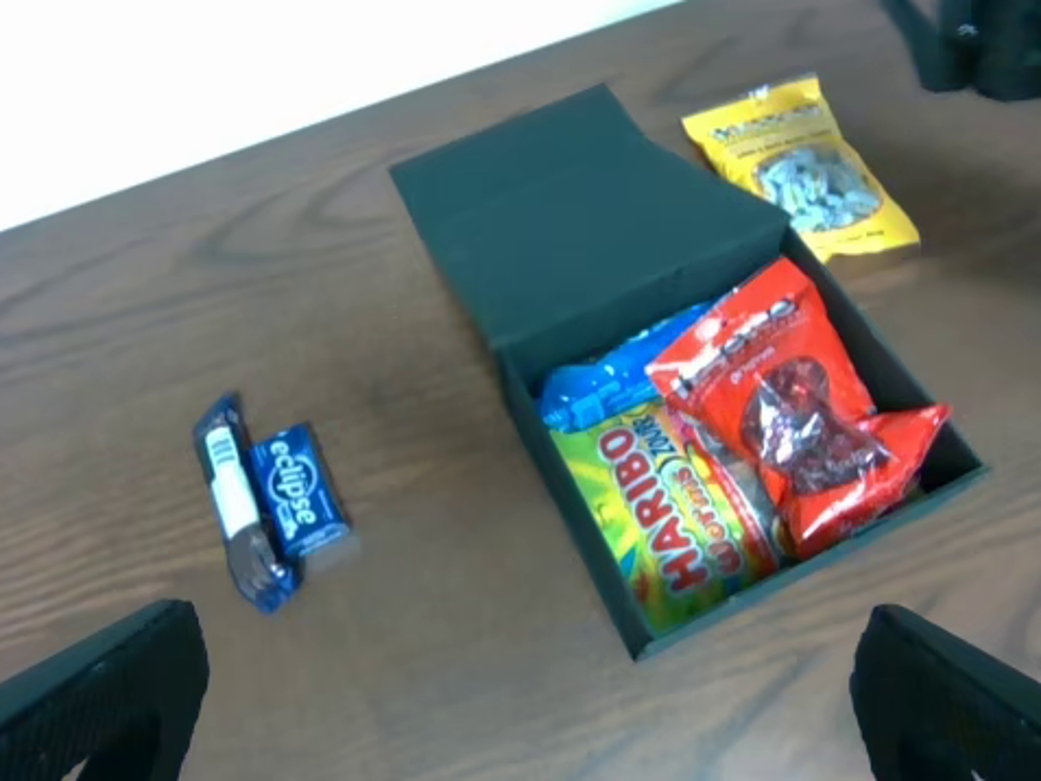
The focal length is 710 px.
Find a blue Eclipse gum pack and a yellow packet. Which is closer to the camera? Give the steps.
Blue Eclipse gum pack: at (291, 472), depth ≈ 44.4 cm
Yellow packet: at (771, 140), depth ≈ 53.2 cm
Depths: 44.4 < 53.2
Closer to the camera: blue Eclipse gum pack
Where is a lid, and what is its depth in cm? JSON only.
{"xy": [564, 212], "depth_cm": 51.3}
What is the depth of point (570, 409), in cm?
42.7
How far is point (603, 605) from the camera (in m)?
0.417
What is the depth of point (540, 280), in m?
0.450
